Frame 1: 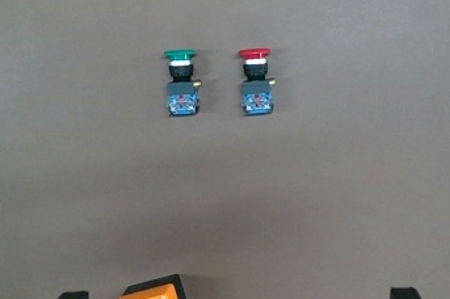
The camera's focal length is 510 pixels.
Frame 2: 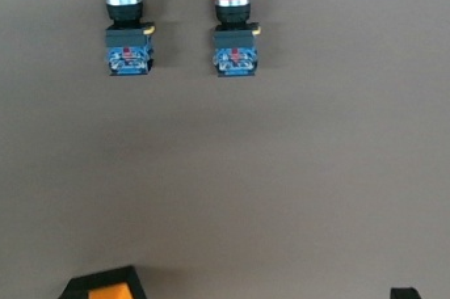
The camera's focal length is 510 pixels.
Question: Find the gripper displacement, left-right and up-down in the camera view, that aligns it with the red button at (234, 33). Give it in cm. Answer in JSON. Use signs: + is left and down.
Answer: {"left_cm": 2.0, "down_cm": -9.5}

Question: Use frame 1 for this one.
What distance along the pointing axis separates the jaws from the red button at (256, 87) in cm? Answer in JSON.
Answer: {"result_cm": 44.4}

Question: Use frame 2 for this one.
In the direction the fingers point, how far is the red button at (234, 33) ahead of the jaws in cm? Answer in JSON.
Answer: {"result_cm": 26.9}

